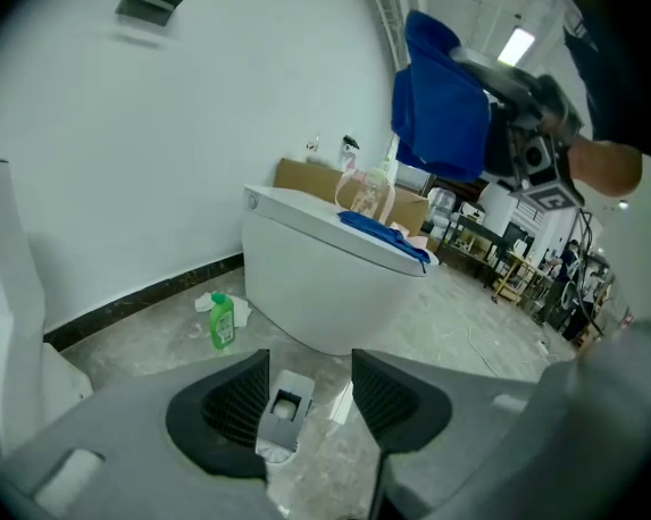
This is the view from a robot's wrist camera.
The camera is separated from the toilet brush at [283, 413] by 5.1 inches.
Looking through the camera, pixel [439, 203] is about 134.6 inches away.
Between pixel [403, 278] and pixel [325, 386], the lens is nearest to pixel [403, 278].
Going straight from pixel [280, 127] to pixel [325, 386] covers 47.7 inches.
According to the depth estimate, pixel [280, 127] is 30.8 inches from the camera.
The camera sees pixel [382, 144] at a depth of 106.6 inches.
